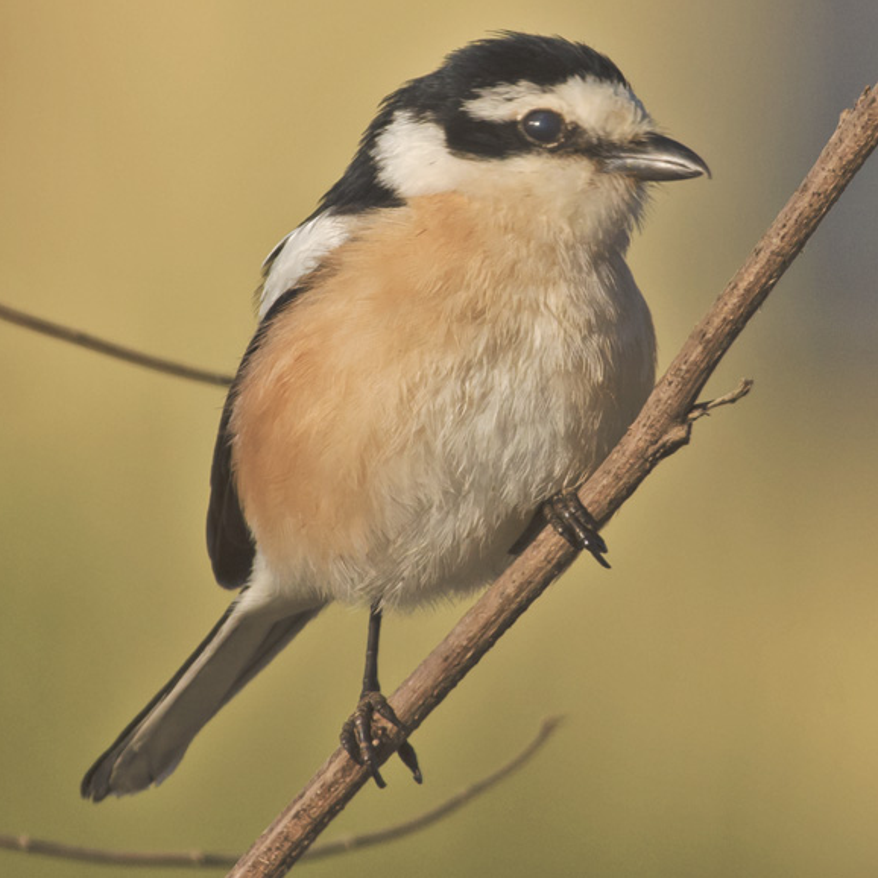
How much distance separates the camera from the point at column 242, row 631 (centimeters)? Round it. Somewhere near 37 cm.
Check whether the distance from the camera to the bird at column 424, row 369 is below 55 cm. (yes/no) Yes
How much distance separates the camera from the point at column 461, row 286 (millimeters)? It's roughly 328 mm from the lens.
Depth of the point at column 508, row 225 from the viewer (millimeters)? I'd say 332 mm.
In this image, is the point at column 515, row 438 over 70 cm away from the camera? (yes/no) No
